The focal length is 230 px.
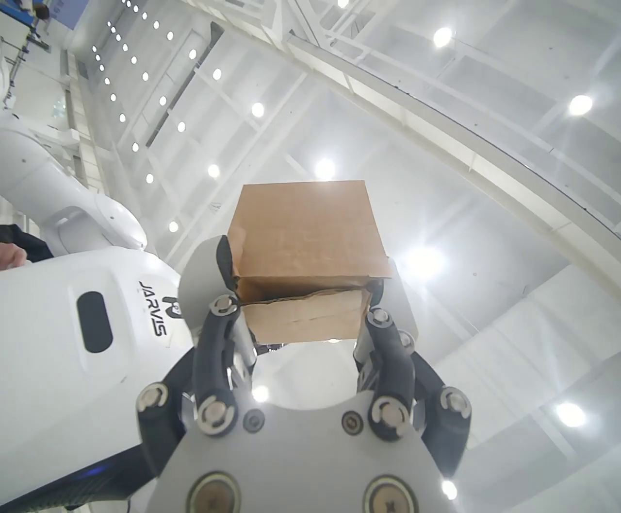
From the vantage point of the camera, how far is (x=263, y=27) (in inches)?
217.42

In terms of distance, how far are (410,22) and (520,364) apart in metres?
6.887

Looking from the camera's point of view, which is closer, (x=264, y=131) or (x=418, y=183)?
(x=418, y=183)

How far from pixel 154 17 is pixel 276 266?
34.260ft

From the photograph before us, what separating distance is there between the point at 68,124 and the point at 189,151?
3.472 m

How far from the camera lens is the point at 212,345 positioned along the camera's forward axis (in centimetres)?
7.5

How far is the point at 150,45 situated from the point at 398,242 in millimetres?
9271

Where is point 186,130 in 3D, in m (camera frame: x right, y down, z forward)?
(-3.744, -4.140, 7.228)

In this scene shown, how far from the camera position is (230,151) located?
6.936m

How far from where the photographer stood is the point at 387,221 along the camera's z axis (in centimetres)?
534.0

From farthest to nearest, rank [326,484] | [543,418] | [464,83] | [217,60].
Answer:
1. [217,60]
2. [464,83]
3. [543,418]
4. [326,484]

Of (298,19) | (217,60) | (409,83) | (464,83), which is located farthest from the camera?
(217,60)

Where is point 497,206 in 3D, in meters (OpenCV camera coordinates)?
(3.795, -1.042, 4.366)

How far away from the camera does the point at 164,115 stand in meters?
7.234

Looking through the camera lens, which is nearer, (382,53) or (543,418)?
(543,418)

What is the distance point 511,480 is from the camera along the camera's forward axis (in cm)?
278.1

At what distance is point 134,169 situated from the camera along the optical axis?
7.627m

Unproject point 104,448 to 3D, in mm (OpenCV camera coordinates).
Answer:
(-167, 158, 176)

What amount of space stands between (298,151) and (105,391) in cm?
679.6

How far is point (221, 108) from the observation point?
693.5 centimetres

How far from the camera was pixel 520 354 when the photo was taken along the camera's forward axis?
329.0 centimetres

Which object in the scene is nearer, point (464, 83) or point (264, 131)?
point (464, 83)

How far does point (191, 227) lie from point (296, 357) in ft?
17.219
